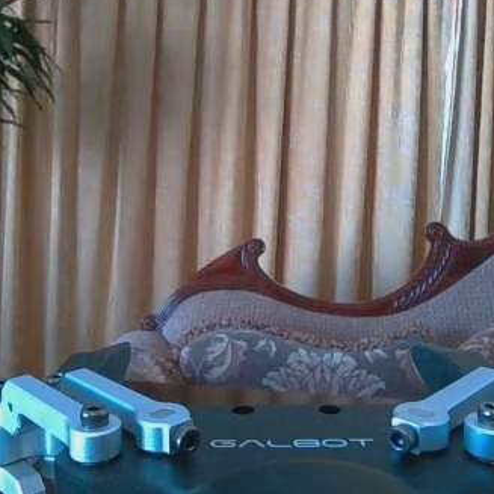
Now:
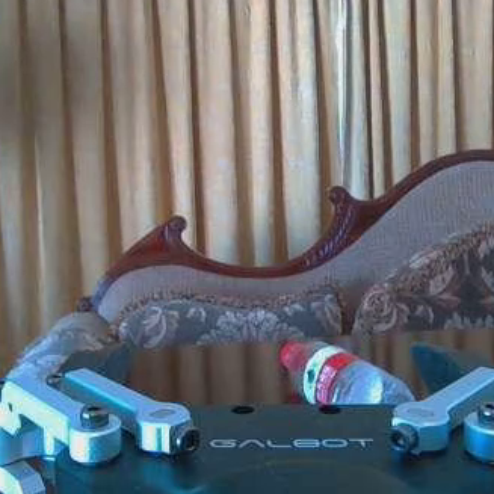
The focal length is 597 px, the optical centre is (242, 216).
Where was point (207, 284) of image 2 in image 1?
[281, 316]
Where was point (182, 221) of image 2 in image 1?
[260, 244]
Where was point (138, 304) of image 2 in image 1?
[204, 329]
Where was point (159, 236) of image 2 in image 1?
[234, 258]
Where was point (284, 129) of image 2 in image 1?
[380, 156]
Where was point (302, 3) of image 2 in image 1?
[412, 24]
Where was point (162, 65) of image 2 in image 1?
[256, 81]
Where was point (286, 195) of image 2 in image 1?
[376, 228]
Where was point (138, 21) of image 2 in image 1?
[235, 34]
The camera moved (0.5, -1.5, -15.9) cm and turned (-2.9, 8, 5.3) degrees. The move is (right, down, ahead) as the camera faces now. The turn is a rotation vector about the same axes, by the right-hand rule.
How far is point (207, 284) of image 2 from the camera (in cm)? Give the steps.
Match in image 1: (281, 316)
Lens distortion: small
Corrected for the turn = (281, 316) rotated by (2.9, -8, -5.3) degrees = (205, 285)
Shift in x = 205 − 207 = -2 px, too small to triangulate
Depth ≈ 194.0 cm
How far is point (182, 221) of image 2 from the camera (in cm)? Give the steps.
Match in image 1: (260, 244)
Lens distortion: small
Corrected for the turn = (260, 244) rotated by (2.9, -8, -5.3) degrees = (178, 216)
Shift in y = 216 − 221 = -5 px, too small to triangulate
Depth ≈ 202.2 cm
